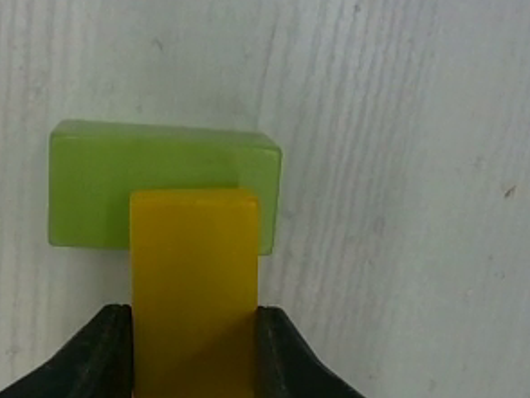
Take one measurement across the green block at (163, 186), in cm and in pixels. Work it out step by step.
Physical size ~ 5.0 cm
Opposite edges: (48, 183), (279, 190)
Apparent size = sqrt((279 - 48)**2 + (190 - 183)**2) = 231 px
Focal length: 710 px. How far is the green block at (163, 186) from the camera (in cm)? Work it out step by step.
Depth = focal length * physical size / apparent size = 710 * 5.0 / 231 = 15.4 cm
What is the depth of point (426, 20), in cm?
18.4
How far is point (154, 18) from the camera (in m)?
0.18
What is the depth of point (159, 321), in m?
0.15
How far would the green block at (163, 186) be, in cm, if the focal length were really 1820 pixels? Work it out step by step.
Depth = focal length * physical size / apparent size = 1820 * 5.0 / 231 = 39.4 cm
